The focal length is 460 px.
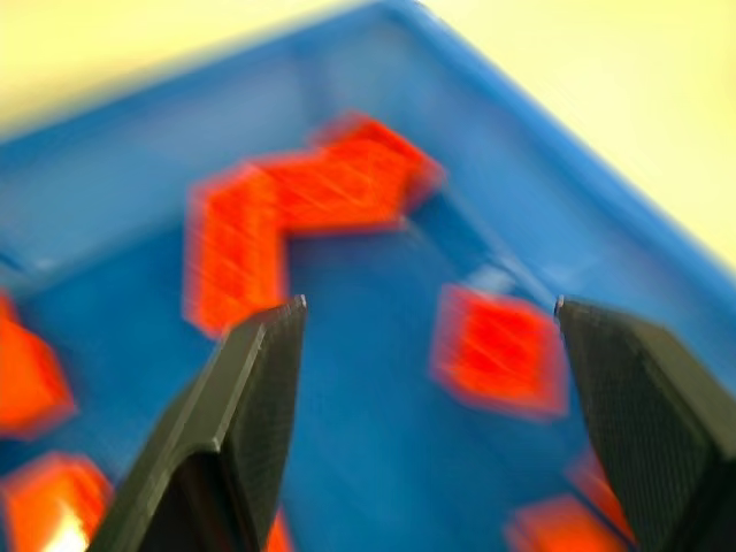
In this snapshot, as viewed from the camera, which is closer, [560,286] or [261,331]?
[261,331]

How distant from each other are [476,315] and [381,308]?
0.118 feet

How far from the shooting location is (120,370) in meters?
0.167

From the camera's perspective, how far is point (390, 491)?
0.149 meters

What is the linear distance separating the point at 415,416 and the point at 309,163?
0.109 metres

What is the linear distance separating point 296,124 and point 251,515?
17.0cm

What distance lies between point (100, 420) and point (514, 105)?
0.590ft

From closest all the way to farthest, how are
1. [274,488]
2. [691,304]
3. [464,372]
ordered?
[274,488] → [691,304] → [464,372]

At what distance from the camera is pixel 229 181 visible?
18.8 cm

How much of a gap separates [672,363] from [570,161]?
9.0 centimetres

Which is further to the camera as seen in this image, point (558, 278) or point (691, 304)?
point (558, 278)

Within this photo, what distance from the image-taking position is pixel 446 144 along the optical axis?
0.613 feet

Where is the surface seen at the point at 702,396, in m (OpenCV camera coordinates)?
(0.047, 0.017, 0.062)

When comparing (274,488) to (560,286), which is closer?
(274,488)

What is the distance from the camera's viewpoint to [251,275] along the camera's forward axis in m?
0.171

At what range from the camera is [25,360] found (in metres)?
0.160

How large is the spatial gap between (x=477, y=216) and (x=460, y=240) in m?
0.013

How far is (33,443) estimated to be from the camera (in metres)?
0.156

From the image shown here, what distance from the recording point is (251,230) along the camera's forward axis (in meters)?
0.178

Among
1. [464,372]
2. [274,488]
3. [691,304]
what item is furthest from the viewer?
[464,372]

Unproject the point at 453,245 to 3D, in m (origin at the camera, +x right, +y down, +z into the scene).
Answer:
(0.038, -0.013, 0.189)

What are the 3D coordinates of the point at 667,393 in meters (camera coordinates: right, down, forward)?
(0.043, 0.017, 0.063)

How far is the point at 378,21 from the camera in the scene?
173 mm
